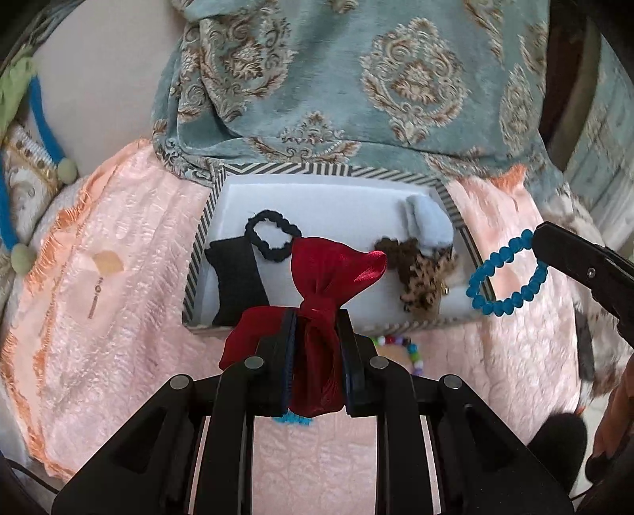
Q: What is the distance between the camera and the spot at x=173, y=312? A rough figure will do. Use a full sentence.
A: Along the camera's viewing axis, the spot at x=173, y=312 is 22 centimeters out.
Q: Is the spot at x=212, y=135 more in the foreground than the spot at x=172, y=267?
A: No
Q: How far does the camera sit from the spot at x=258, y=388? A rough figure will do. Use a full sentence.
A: The scene depth at the spot at x=258, y=388 is 7 centimeters.
